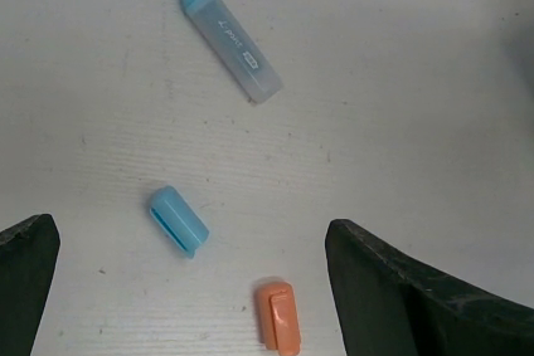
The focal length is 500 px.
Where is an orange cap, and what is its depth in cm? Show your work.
Location: (273, 297)
Opposite edges: (261, 323), (296, 317)
Apparent span = √((296 - 261)² + (323 - 317)²) = 36 px
Real span ≈ 2.3 cm
Depth = focal length · real span / apparent span = 500 · 2.3 / 36 = 31.9 cm
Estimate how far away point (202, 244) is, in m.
0.300
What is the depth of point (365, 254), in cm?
11.4
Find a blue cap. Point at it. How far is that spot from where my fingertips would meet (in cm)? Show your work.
Where the fingertips would meet: at (189, 228), depth ≈ 14.9 cm
Blue cap: at (170, 209), depth ≈ 29.7 cm
Ahead = object depth - fingertip depth = 29.7 - 14.9 = 14.8 cm
Right of the fingertips ≈ -1.6 cm
Down from the fingertips ≈ 0.5 cm
Distance = √(ahead² + right² + down²) = √(14.8² + (-1.6)² + 0.5²) = 14.9 cm
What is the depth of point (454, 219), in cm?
36.8
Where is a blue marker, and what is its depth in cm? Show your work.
Location: (204, 5)
Opposite edges: (209, 42), (237, 21)
Apparent span = √((237 - 209)² + (42 - 21)²) = 35 px
Real span ≈ 2.3 cm
Depth = focal length · real span / apparent span = 500 · 2.3 / 35 = 32.9 cm
